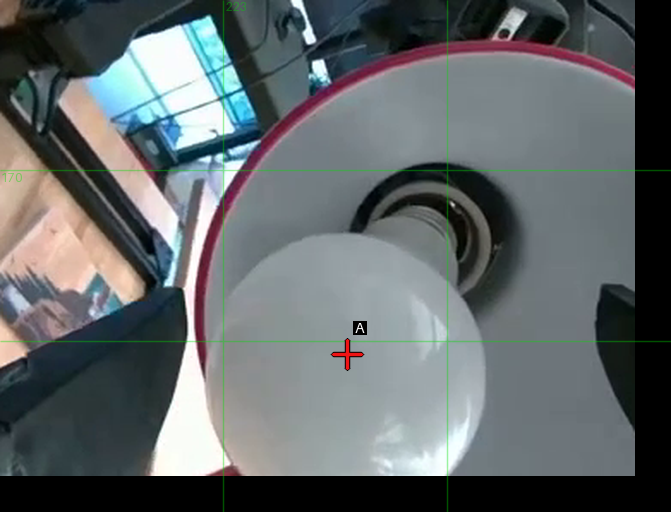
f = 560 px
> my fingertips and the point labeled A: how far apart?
approximately 2.5 cm
